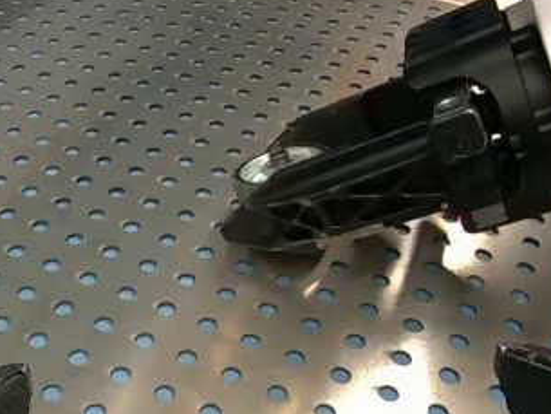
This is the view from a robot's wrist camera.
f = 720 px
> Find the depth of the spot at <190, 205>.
It's about 284 millimetres away.
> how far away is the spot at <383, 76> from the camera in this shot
The camera is 386 millimetres from the spot at <383, 76>.
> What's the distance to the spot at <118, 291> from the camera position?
Looks like 246 millimetres.
